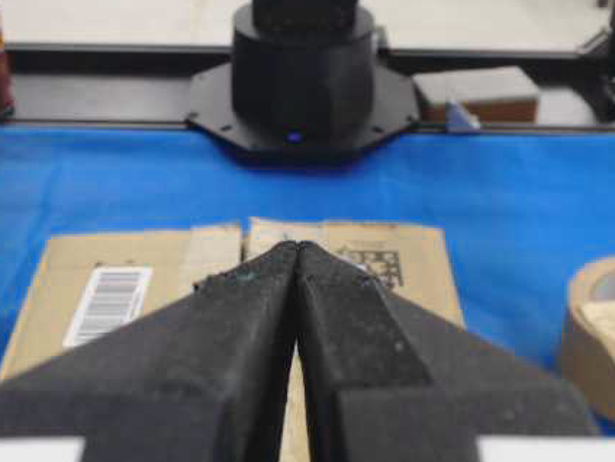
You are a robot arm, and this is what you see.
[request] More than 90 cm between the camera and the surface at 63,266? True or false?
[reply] false
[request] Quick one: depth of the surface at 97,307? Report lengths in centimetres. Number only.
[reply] 41
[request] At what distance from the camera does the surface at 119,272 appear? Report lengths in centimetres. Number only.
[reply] 43
